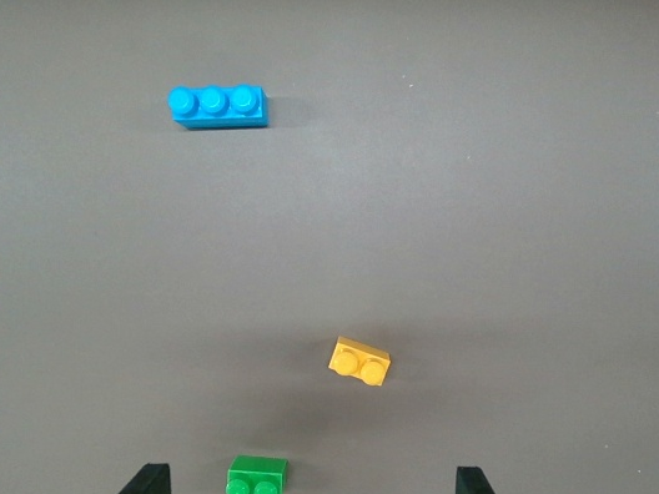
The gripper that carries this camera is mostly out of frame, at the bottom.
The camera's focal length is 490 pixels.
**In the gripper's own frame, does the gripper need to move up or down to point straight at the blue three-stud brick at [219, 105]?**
Up.

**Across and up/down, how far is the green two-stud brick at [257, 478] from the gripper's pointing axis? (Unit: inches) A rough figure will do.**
Left by 4 inches / down by 7 inches.

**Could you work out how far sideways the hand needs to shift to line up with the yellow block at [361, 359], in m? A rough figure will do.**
Right by 0.03 metres.

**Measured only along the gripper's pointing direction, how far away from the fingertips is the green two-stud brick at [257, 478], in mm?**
Around 368 millimetres.

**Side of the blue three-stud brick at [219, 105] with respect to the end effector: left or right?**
Left.

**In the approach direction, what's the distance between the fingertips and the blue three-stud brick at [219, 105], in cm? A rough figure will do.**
Around 34 centimetres.

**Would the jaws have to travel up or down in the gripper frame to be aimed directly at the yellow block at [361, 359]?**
Down.

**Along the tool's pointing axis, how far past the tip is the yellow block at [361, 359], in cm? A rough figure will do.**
Around 36 centimetres.

